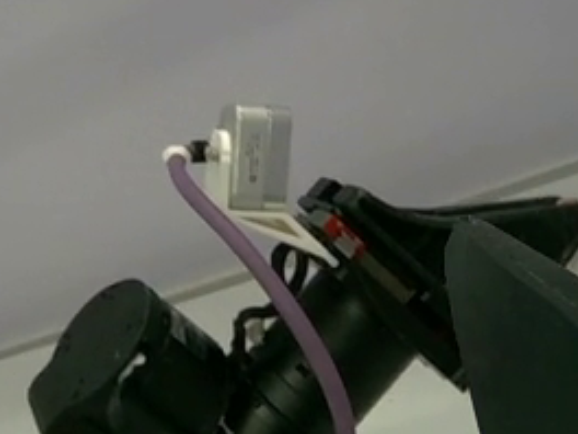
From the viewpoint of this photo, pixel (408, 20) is 28.6 inches away.
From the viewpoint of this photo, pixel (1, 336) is 40.1 inches away.
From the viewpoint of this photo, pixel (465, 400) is 24.1 inches away.
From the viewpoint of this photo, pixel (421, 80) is 30.0 inches away.
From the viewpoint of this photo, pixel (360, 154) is 32.1 inches away.
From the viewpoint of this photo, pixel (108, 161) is 33.3 inches away.
